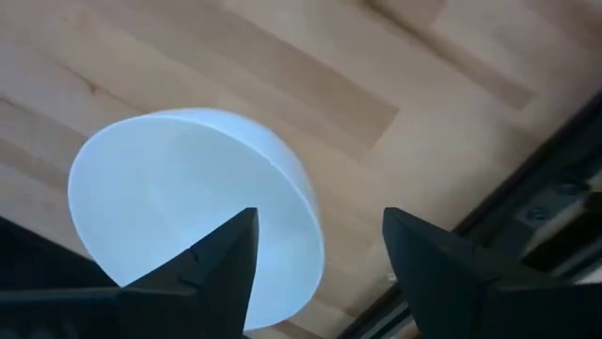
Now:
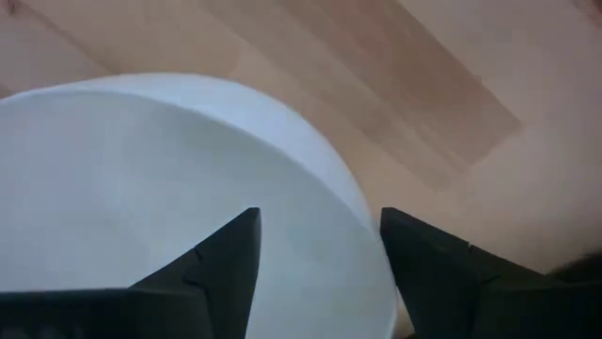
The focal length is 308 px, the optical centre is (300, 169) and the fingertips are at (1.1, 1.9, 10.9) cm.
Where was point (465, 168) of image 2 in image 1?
[371, 147]
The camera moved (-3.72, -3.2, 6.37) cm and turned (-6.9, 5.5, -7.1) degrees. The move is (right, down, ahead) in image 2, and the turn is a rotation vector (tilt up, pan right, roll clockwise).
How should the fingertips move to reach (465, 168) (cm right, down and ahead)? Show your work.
Same point in image 1: (371, 147)
Lens distortion: small
Without the rotation = (371, 147) rotated by (6.9, -5.5, 7.1) degrees = (346, 117)
Parallax in x = 346 - 465 = -119 px
Pixels from centre = 346 - 300 = 46 px
Depth = (focal length * move right - pixels from centre * move ahead) / parallax = (308 * (-3.72) - 46 * 6.37) / (-119) = (-1145.76 - 293.02) / (-119) = -1438.78 / (-119) = 12.1 cm
Right of the camera = (x - centre x) * depth / focal length = (465 - 300) * 12.1 / 308 = 6.5 cm
Down from the camera = (y - centre y) * depth / focal length = (168 - 169) * 12.1 / 308 = 0.0 cm
From the fingertips = (right, down, depth) - fingertips = (6.5, 0.0, 12.1) - (1.1, 1.9, 10.9) = (5.4, -1.9, 1.2) cm
Between the fingers? no
